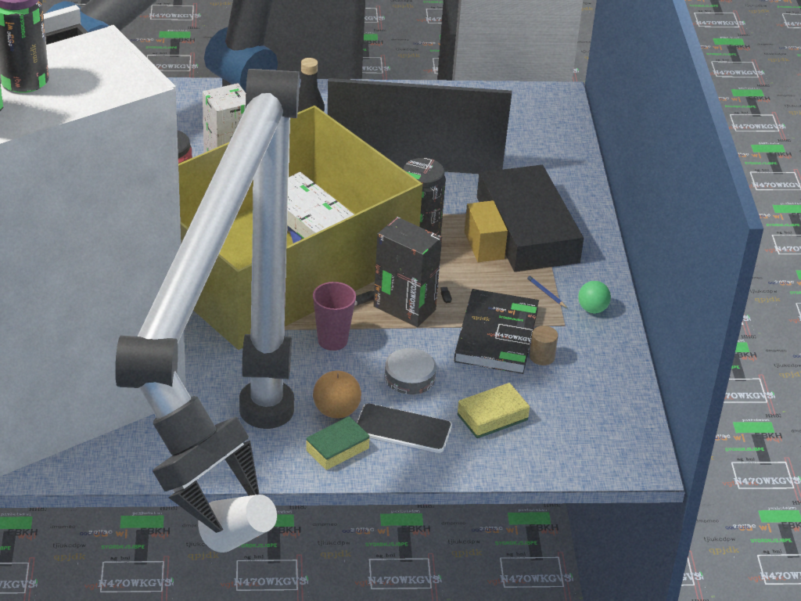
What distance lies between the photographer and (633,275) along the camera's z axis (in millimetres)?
3248

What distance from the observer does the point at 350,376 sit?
9.495ft

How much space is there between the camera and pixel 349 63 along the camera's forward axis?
4766mm

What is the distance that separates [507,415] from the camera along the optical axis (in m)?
2.896

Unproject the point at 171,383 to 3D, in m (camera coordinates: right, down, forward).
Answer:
(-0.298, 0.108, 2.337)

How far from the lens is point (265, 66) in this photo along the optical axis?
11.251 feet

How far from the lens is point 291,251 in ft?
9.773

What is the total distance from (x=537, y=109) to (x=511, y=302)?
0.640 meters

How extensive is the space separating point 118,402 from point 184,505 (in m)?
0.537

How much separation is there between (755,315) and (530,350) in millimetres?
1586

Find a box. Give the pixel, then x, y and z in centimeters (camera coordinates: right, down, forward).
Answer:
(532, 217), at (23.8, -14.9, 324.8)

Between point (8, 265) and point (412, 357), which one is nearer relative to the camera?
point (8, 265)

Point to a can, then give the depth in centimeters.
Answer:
(410, 371), 295.7 centimeters

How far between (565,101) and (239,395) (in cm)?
111.3

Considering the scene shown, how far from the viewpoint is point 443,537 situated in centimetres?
385.8

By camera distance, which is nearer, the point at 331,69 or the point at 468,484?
the point at 468,484

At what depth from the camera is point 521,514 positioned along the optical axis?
3.921m

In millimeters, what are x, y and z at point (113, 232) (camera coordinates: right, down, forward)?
(-420, -99, 2624)

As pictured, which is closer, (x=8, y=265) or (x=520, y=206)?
(x=8, y=265)
